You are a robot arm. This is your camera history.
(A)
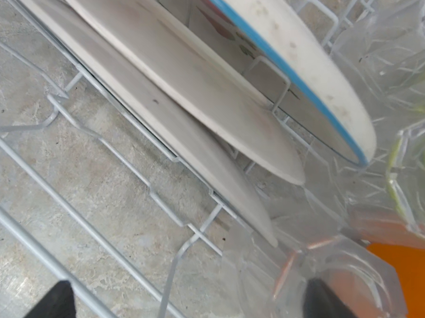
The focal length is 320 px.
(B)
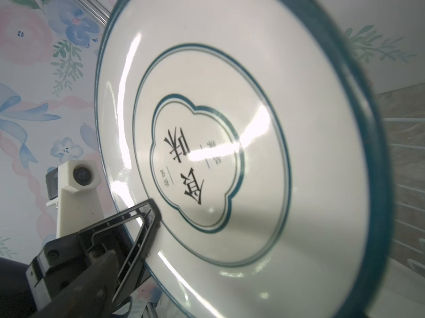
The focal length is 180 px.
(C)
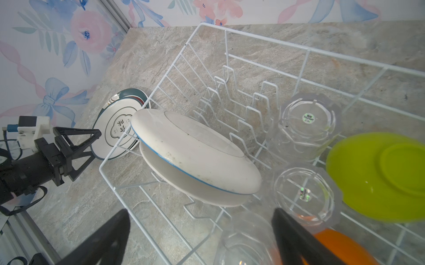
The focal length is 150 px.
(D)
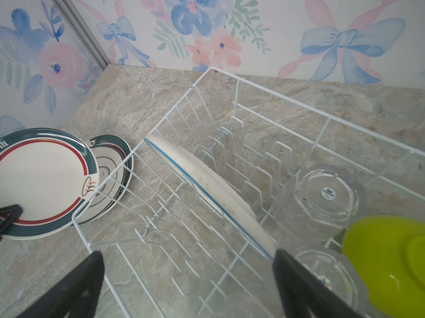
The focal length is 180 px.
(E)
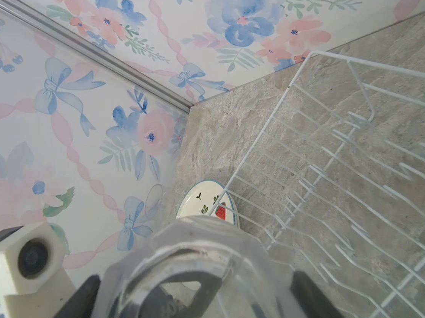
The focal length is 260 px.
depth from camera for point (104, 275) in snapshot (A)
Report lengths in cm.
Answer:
25.8
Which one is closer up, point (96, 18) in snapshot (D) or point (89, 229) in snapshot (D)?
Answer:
point (89, 229) in snapshot (D)
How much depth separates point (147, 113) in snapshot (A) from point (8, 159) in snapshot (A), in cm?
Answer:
15.0
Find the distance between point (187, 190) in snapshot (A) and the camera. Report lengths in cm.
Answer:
26.8
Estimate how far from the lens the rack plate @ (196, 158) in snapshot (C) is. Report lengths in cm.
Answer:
14.1
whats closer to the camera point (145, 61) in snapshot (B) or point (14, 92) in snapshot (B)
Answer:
point (145, 61) in snapshot (B)
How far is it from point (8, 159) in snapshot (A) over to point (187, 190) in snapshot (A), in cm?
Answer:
14.7
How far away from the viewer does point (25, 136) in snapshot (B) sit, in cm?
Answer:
43.9
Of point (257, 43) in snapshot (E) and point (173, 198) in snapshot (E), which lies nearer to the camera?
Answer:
point (257, 43) in snapshot (E)
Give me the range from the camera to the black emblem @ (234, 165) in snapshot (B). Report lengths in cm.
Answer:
9.2
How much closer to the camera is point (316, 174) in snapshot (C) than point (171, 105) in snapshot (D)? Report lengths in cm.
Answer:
30.0
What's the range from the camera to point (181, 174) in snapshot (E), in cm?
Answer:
74.9
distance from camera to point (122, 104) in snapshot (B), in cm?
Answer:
14.8
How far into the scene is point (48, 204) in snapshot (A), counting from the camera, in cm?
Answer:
25.2
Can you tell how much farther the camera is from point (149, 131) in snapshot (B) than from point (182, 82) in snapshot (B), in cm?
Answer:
3.6
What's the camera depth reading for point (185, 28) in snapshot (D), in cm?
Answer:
43.6
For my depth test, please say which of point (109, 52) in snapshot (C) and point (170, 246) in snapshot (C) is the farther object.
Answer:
point (109, 52) in snapshot (C)
